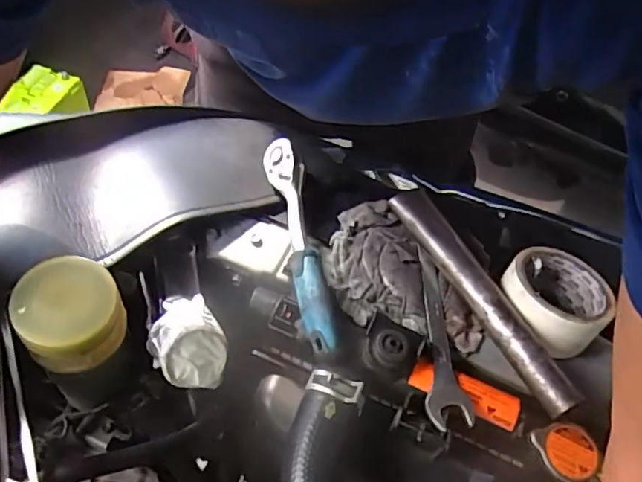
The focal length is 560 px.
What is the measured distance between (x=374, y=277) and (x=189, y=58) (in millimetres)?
1840

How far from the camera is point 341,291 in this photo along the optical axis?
0.515 meters

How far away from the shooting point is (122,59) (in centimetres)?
207.1

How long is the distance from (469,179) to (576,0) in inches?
23.39

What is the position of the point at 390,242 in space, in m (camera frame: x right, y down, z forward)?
(0.068, 0.001, 0.556)

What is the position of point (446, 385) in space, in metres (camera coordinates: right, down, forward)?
(0.103, 0.118, 0.464)

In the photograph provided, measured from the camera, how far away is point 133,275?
0.498 meters

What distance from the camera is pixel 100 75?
6.587ft

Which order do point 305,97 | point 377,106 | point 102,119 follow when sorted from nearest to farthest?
point 377,106 < point 305,97 < point 102,119

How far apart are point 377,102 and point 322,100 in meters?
0.048

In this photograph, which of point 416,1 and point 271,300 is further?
point 271,300

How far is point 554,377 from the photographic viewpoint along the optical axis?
0.456 metres

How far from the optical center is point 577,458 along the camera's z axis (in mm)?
425

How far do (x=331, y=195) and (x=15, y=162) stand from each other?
0.999 feet

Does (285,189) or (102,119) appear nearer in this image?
(285,189)

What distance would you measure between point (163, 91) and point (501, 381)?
1.818 m

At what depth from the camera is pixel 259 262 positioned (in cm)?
53.2

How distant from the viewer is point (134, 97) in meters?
2.039

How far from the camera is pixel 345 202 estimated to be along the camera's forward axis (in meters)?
0.587

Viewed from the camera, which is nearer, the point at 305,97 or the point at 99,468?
the point at 305,97

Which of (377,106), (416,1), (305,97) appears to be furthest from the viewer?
(305,97)

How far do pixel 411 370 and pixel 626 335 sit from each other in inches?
9.67

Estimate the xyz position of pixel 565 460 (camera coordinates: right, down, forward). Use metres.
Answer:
(0.182, 0.163, 0.425)
